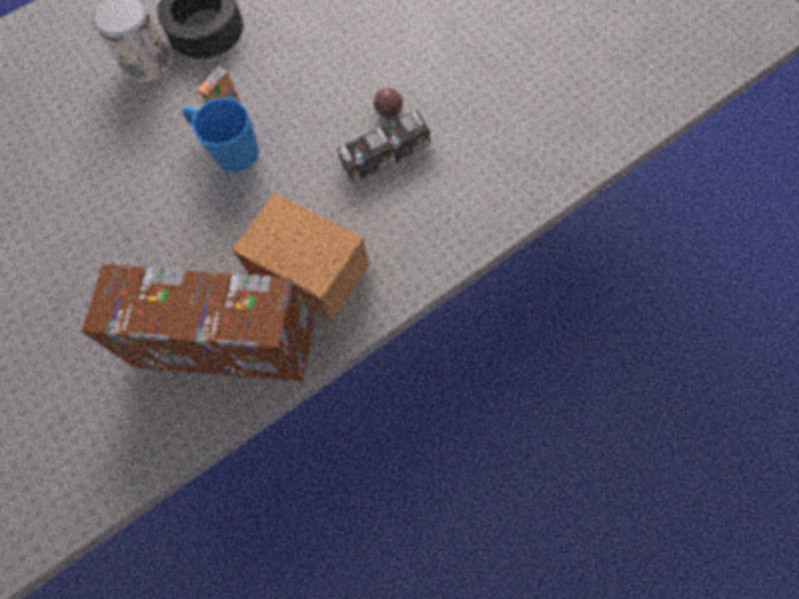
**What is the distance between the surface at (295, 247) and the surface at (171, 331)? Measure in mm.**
177

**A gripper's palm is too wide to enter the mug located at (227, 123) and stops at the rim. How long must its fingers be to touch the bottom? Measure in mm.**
78

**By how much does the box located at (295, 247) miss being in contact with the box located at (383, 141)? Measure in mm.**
90

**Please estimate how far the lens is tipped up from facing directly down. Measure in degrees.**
21

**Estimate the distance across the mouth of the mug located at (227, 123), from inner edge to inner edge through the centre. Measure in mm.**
71

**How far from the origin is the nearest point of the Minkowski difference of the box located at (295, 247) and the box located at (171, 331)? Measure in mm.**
10

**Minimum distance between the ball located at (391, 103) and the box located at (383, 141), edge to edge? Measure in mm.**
20

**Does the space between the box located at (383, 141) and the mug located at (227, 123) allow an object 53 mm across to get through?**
Yes

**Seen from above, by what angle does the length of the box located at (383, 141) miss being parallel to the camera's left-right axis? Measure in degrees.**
29

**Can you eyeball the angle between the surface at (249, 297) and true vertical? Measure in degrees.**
90

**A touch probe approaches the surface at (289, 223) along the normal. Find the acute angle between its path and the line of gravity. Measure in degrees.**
0

